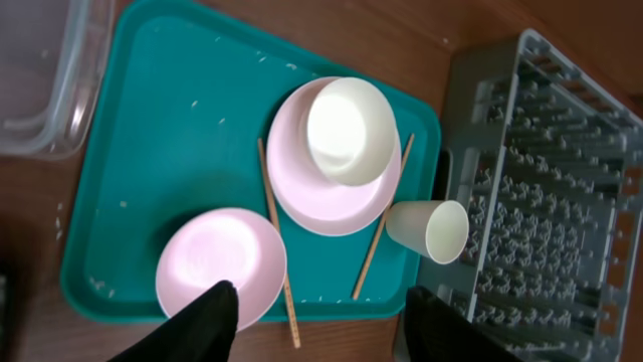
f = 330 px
farther from lens, the spot at pixel (250, 40) or the spot at pixel (621, 219): the spot at pixel (621, 219)
range the spot at pixel (196, 257) to the spot at pixel (250, 40): 0.23 meters
real distance the spot at pixel (410, 213) to the spot at pixel (521, 175): 0.28 meters
